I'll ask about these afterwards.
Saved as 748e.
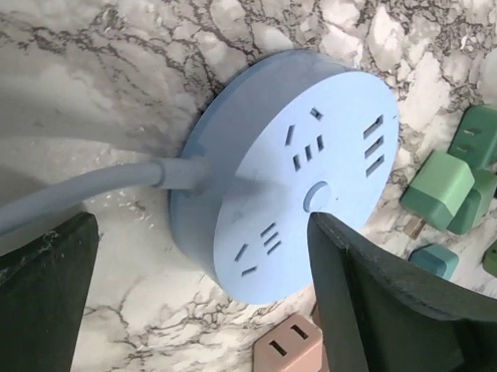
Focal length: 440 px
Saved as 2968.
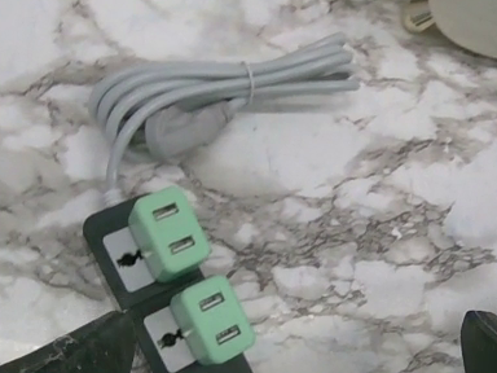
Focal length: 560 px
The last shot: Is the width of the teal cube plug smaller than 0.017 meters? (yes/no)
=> no
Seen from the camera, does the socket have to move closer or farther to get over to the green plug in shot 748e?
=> farther
